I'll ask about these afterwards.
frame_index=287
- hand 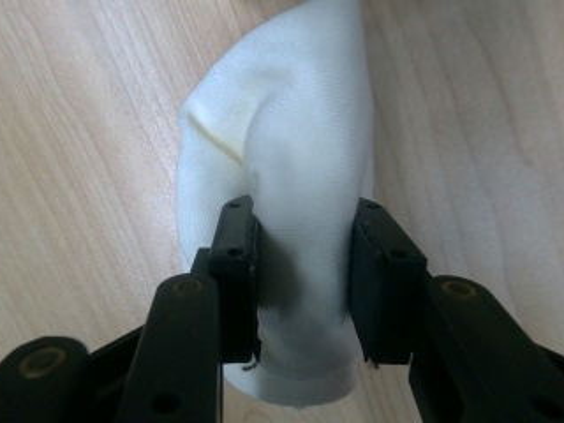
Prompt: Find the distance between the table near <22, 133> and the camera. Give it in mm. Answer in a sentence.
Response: It's roughly 135 mm from the lens.

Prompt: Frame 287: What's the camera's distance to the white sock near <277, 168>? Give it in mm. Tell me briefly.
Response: Around 88 mm.

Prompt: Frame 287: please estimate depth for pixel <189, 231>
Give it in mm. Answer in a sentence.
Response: Pixel <189, 231> sits about 110 mm away.

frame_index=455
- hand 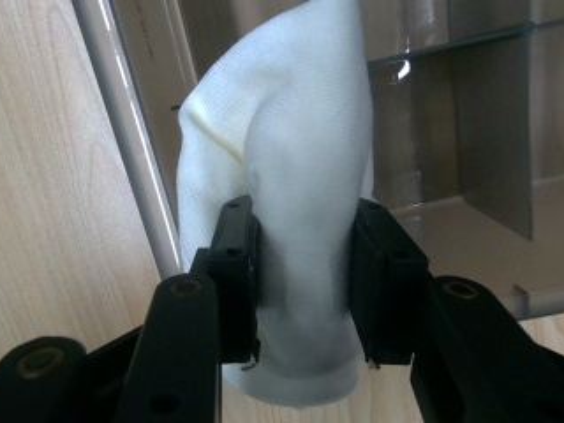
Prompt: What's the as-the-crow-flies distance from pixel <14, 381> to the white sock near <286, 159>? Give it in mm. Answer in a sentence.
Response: The distance is about 61 mm.

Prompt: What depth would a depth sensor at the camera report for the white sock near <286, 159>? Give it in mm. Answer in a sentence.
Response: The depth is 84 mm.

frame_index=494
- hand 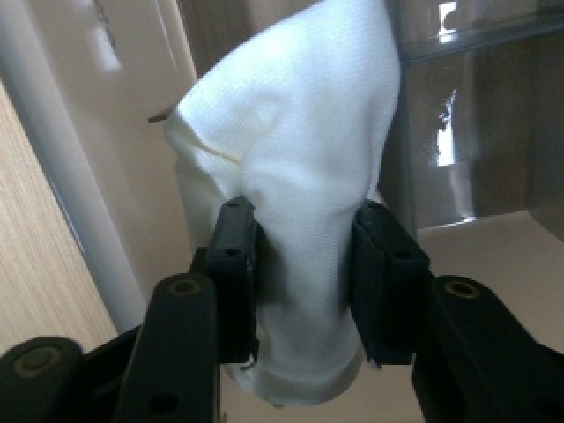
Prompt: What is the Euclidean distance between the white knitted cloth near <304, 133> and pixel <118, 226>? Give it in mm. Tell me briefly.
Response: Roughly 105 mm.

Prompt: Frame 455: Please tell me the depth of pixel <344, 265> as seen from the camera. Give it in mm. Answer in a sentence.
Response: I'd say 95 mm.

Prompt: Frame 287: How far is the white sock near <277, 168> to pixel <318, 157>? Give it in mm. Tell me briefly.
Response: Around 10 mm.

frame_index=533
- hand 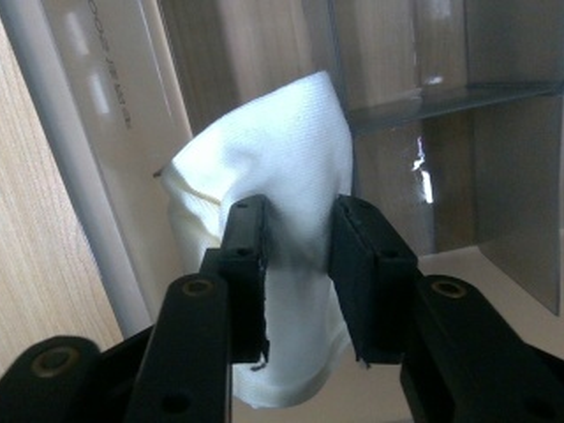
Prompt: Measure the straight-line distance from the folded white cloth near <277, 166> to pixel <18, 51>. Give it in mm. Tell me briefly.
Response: About 67 mm apart.

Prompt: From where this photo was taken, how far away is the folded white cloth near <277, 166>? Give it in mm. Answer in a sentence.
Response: I'd estimate 111 mm.

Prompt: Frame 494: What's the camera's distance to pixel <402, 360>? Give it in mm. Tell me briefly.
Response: Roughly 82 mm from the viewpoint.

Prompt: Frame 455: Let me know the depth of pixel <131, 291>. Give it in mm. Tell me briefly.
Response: Maybe 197 mm.

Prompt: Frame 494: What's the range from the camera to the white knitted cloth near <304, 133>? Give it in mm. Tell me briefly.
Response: Maybe 80 mm.

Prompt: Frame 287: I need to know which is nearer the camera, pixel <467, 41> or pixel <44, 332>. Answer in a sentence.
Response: The nearer one is pixel <467, 41>.

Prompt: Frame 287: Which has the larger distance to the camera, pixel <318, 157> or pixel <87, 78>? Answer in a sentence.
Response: Pixel <87, 78> is deeper.

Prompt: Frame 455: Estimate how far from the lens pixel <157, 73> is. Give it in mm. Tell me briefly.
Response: Maybe 113 mm.

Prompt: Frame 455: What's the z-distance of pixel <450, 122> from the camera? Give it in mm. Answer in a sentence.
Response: The depth is 182 mm.

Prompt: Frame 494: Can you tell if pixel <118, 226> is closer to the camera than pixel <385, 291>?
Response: no

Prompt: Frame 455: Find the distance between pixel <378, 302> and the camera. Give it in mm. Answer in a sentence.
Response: Pixel <378, 302> sits about 79 mm away.

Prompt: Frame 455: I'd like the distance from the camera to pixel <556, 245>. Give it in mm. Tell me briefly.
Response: Somewhere near 141 mm.

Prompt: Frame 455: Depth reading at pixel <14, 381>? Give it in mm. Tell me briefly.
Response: Close to 51 mm.

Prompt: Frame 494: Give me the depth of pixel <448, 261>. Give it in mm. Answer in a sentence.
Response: It's about 162 mm away.

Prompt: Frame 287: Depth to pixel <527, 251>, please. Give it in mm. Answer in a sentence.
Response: It's 144 mm away.

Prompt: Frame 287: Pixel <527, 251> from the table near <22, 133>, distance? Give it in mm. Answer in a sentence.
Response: They're about 190 mm apart.

